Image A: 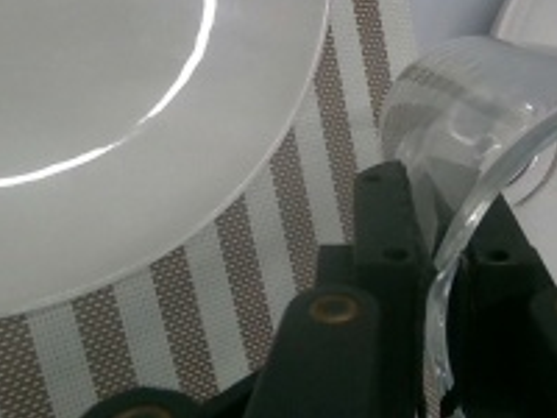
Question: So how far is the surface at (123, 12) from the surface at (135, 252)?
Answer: Straight line: 6.9cm.

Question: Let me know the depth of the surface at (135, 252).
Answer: Around 16.7cm.

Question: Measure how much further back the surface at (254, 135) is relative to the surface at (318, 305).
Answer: The surface at (254, 135) is 11.0cm farther back.

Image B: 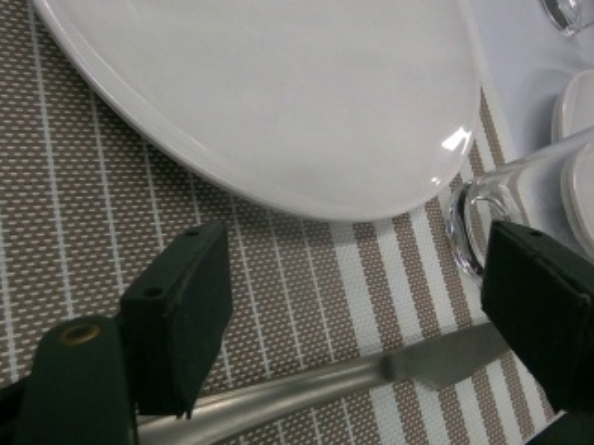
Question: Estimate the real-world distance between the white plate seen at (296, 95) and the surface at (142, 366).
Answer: About 12.7cm apart.

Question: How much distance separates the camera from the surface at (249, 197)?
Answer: Somewhere near 12.3cm.

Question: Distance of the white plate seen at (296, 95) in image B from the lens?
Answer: The camera is 16.6cm from the white plate seen at (296, 95) in image B.

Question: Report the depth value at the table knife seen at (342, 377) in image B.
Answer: Maybe 14.0cm.

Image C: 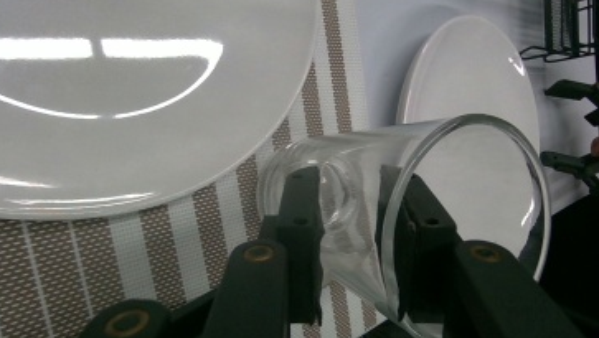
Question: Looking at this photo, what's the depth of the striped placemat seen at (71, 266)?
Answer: The camera is 13.5cm from the striped placemat seen at (71, 266).

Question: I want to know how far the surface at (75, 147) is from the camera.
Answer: About 13.2cm.

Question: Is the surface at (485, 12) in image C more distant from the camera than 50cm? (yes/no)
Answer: No.

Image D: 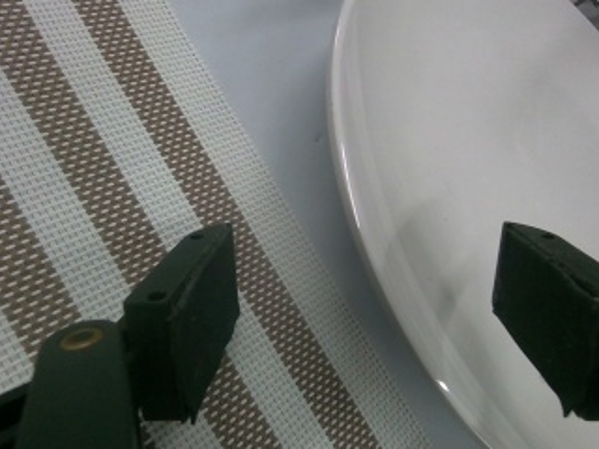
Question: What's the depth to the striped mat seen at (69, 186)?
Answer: I'd estimate 10.1cm.

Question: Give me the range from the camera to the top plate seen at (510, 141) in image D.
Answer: Somewhere near 16.7cm.

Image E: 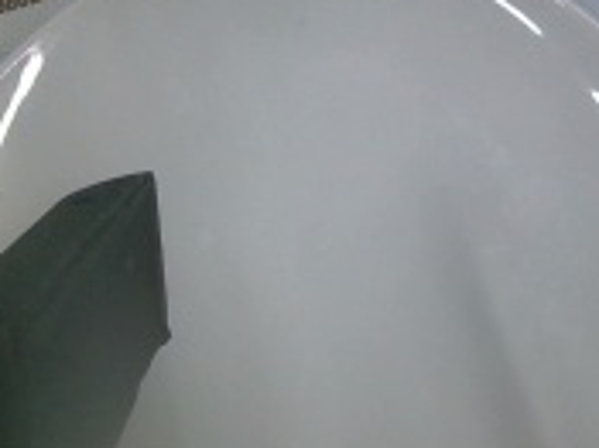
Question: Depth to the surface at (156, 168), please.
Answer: The depth is 20.6cm.

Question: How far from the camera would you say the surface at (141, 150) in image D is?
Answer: Looks like 11.1cm.

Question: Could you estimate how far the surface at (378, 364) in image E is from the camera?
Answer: Maybe 18.4cm.

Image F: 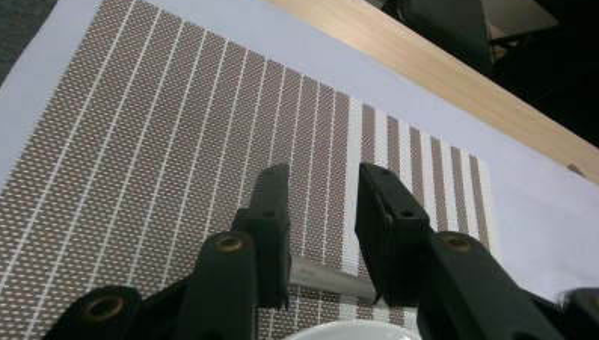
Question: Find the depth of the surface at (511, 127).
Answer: Roughly 37.9cm from the viewpoint.

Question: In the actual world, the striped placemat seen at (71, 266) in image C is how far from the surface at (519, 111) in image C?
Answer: Approximately 35.2cm.

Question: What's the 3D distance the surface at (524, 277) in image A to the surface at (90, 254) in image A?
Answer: My estimate is 11.9cm.

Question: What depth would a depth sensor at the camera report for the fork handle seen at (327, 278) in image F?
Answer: About 17.1cm from the camera.

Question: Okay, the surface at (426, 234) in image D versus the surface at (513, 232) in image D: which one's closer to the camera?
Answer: The nearer one is the surface at (513, 232) in image D.

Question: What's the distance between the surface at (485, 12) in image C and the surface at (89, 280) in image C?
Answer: My estimate is 35.4cm.

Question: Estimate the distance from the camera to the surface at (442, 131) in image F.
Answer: 27.3cm.

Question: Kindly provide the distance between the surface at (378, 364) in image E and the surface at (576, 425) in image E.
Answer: The distance is about 4.8cm.

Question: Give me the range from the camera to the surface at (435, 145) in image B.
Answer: Approximately 18.5cm.

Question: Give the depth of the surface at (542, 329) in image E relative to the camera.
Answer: The camera is 17.7cm from the surface at (542, 329) in image E.

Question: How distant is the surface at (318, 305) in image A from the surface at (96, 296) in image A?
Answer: I get 12.1cm.

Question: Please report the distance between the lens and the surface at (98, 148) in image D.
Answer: Around 10.6cm.

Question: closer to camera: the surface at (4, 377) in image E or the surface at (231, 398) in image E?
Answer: The closer one is the surface at (4, 377) in image E.

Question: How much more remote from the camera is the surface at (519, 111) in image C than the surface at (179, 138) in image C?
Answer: Around 16.9cm deeper.

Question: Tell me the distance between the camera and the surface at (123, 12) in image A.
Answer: Somewhere near 17.7cm.

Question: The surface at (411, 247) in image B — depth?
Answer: It's about 17.7cm away.

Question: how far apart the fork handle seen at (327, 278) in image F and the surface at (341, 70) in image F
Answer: Close to 14.4cm.

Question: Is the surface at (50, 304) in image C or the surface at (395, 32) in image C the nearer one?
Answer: the surface at (50, 304) in image C

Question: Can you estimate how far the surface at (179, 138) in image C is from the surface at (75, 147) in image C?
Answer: Just about 3.6cm.

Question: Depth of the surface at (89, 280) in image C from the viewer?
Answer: Somewhere near 13.8cm.

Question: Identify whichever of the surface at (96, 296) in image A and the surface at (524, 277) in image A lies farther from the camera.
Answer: The surface at (96, 296) in image A is deeper.

